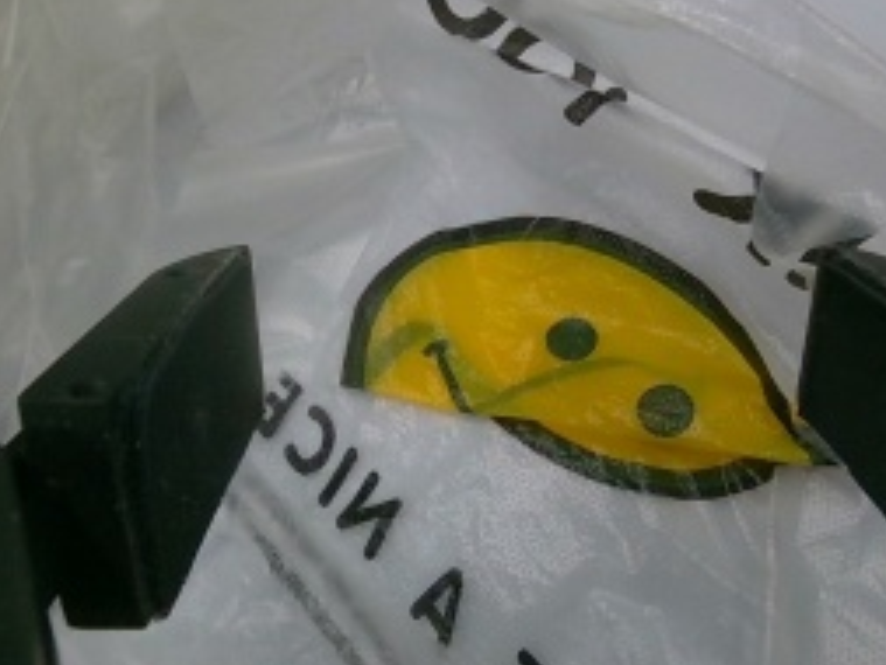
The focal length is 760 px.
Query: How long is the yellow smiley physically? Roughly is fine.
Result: 10 cm
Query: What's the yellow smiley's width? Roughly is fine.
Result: 5 cm
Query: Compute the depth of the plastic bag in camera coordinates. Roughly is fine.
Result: 20 cm
